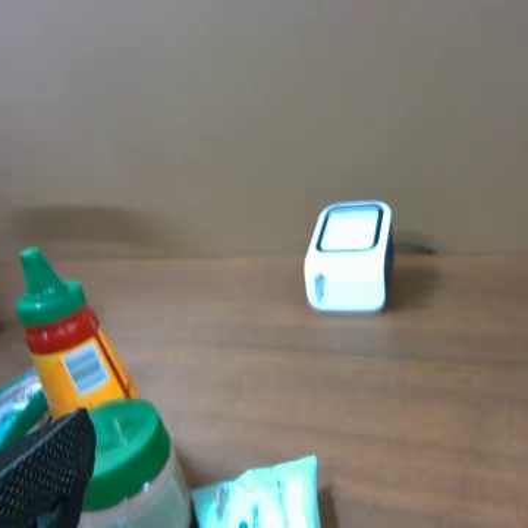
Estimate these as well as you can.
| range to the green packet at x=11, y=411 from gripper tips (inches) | 14.9 |
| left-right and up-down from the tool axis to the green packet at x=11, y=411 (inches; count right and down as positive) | (-9.7, 7.4) |
